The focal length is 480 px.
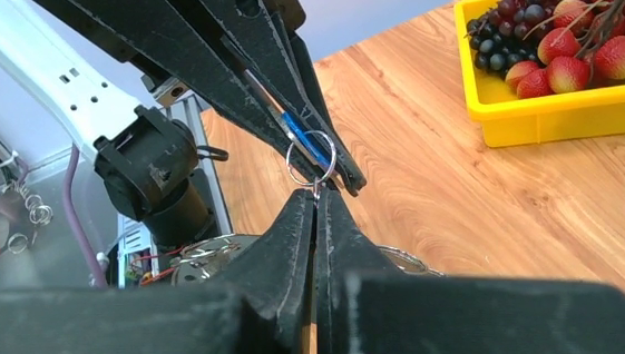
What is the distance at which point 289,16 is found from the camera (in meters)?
0.199

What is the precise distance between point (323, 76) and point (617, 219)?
427mm

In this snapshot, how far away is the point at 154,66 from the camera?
19.9 centimetres

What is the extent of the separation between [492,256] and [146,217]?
321mm

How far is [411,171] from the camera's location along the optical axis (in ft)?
1.661

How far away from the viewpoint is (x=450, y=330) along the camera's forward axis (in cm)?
3.3

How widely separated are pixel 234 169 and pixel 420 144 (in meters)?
0.230

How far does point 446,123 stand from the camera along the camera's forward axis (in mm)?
547

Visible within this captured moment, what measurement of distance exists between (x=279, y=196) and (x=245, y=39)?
0.389m

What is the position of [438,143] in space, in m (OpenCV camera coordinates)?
(0.139, -0.038, 0.527)

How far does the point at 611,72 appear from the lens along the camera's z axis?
0.441 meters

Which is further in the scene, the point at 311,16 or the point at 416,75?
the point at 311,16

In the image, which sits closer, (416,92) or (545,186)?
(545,186)

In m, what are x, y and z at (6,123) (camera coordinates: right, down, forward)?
(-0.449, -0.079, 0.693)

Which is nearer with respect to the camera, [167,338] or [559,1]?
[167,338]

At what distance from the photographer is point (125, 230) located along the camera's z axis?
571mm

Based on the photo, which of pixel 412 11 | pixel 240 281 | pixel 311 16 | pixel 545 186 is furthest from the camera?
pixel 412 11

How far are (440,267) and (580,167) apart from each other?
0.558 feet

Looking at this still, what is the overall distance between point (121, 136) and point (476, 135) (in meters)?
0.360

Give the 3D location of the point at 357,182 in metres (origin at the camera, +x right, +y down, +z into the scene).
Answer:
(0.017, 0.002, 0.182)

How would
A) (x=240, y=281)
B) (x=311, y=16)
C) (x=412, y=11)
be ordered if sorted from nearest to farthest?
(x=240, y=281)
(x=311, y=16)
(x=412, y=11)

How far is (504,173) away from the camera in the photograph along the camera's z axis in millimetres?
469

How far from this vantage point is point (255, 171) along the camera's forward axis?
0.584m
